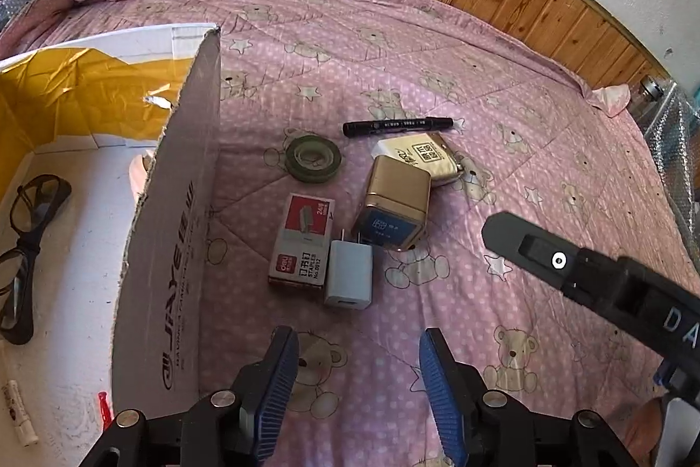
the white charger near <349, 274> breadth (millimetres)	31
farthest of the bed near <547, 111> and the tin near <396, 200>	bed
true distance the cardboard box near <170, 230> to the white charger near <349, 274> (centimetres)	12
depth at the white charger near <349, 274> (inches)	9
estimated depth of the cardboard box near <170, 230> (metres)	0.13
